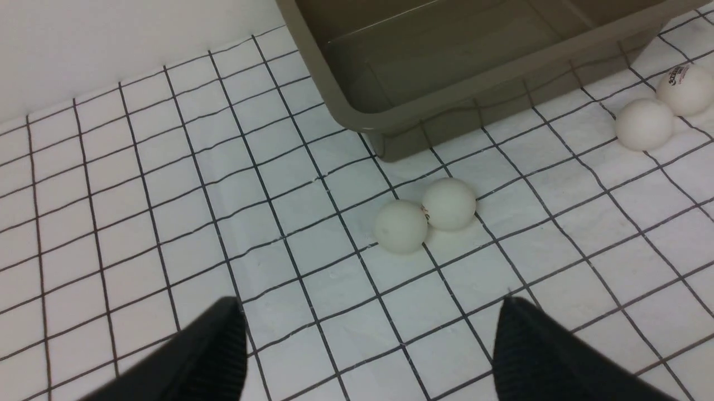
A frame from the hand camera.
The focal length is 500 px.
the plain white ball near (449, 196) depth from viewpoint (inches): 14.3
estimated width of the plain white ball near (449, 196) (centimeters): 3.9
